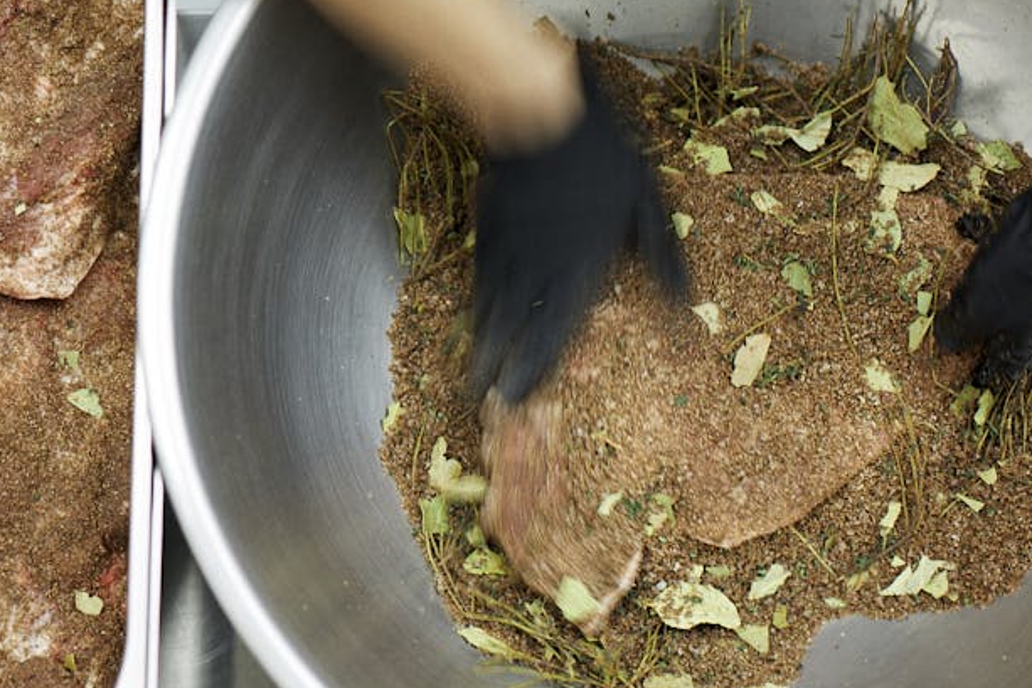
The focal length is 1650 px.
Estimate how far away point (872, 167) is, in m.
0.903
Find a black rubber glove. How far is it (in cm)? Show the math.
Location: (561, 243)
Opposite edges: (477, 397), (622, 121)
Span in pixels = √((622 - 477)² + (397 - 121)²) = 312 px
True span ≈ 15.7 cm
Depth = focal length × true span / span in pixels = 1650 × 15.7 / 312 = 83.0 cm
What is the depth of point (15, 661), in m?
0.840
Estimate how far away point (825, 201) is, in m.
0.885
